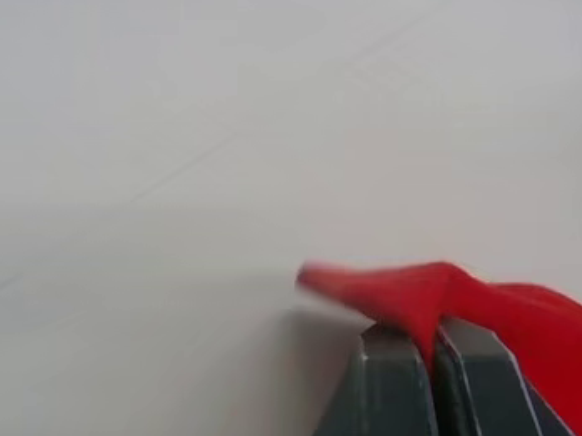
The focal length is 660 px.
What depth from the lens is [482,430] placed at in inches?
2.36

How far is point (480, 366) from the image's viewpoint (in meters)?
0.07

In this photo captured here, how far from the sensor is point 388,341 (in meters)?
0.08

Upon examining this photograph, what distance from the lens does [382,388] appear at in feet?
0.22

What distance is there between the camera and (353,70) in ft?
0.71

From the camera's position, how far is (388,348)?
7.4 centimetres
